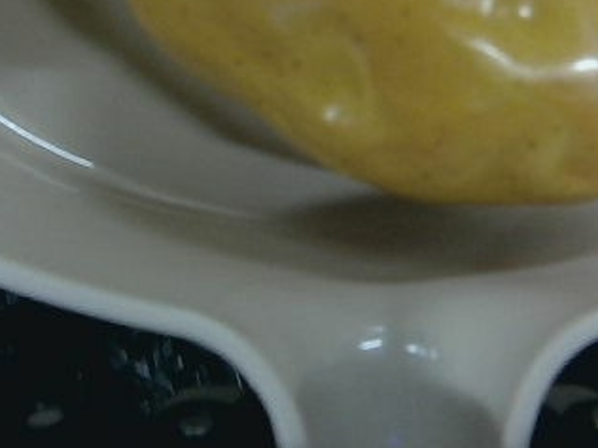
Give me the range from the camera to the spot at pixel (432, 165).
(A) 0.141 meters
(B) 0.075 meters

(A)

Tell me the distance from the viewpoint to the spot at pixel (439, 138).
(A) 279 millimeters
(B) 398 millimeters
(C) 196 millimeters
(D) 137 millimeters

(D)

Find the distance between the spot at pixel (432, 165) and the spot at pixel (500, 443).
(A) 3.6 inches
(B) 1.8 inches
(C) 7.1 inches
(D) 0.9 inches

(B)

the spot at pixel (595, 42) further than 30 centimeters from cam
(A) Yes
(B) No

(B)

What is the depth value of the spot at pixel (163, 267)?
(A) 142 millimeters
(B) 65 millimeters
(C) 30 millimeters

(A)

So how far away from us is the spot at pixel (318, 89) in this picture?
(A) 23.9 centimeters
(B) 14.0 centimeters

(B)

